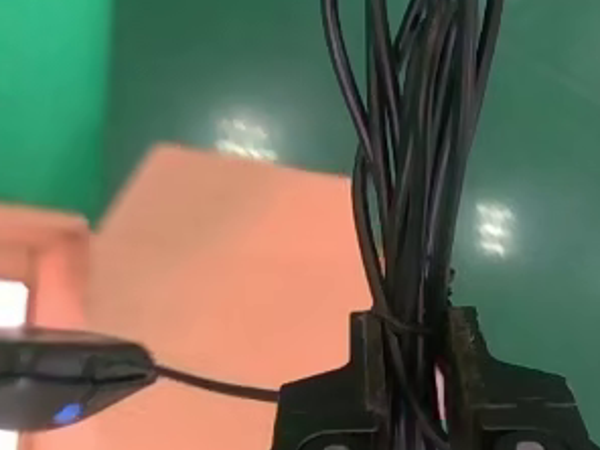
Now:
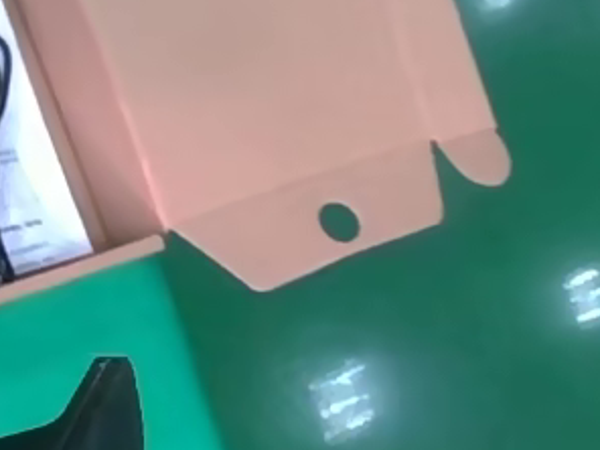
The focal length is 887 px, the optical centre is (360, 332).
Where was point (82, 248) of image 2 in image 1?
out of view
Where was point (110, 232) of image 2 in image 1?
out of view
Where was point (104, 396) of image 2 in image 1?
on the gripper
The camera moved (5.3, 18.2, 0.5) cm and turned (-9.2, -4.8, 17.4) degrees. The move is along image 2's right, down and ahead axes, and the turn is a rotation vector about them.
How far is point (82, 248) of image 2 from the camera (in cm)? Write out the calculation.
In image 1: out of view, so can't triangulate
Estimated depth ≈ 43.0 cm
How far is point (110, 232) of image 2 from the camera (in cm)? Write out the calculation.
In image 1: out of view, so can't triangulate
Estimated depth ≈ 42.8 cm
